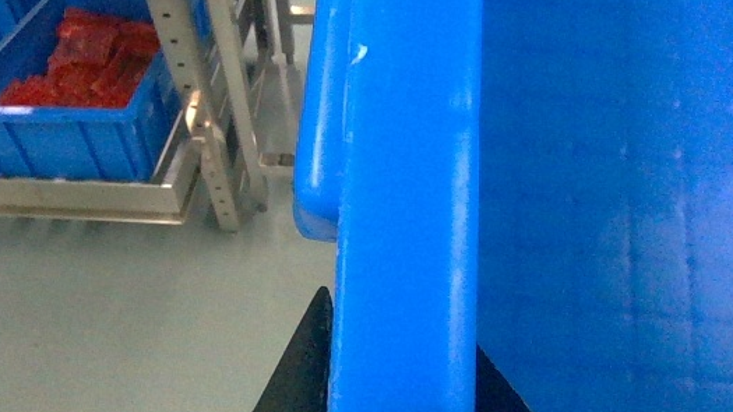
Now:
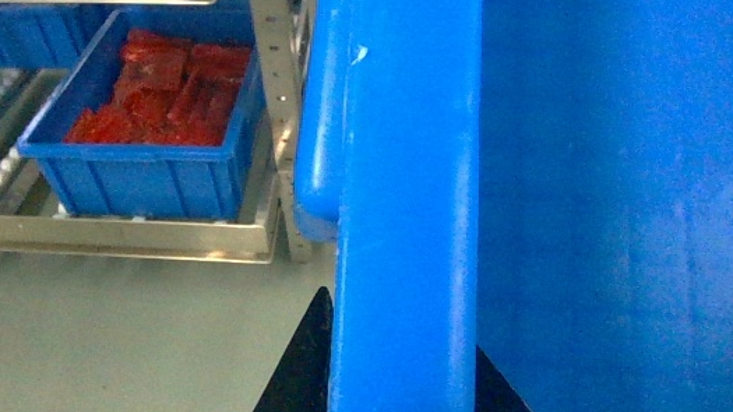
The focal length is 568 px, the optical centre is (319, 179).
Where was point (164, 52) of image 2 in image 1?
[96, 29]
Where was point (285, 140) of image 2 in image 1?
[194, 106]
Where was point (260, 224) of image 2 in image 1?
[169, 184]
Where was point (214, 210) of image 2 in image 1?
[127, 171]
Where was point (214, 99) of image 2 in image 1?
[138, 72]
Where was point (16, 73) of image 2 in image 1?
out of view
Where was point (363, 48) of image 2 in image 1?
moved
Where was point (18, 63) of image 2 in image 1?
out of view
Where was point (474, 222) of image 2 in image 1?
on the gripper
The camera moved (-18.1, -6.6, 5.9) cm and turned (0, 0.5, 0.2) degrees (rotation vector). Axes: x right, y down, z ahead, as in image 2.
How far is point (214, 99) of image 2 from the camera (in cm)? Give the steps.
Same point in image 1: (138, 72)
Lens distortion: small
Corrected for the turn = (138, 72) rotated by (0, -0.5, -0.2) degrees = (132, 72)
Parallax in x = 132 − 214 = -82 px
Pixels from centre = 132 − 319 = -187 px
Depth = (focal length × move right − pixels from centre × move ahead) / parallax = (568 × (-18.1) − (-187) × 5.9) / (-82) = (-10280.8 − (-1103.3)) / (-82) = -9177.5 / (-82) = 111.9 cm
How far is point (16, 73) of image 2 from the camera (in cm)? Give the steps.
Same point in image 1: out of view, so can't triangulate
Depth ≈ 136.7 cm
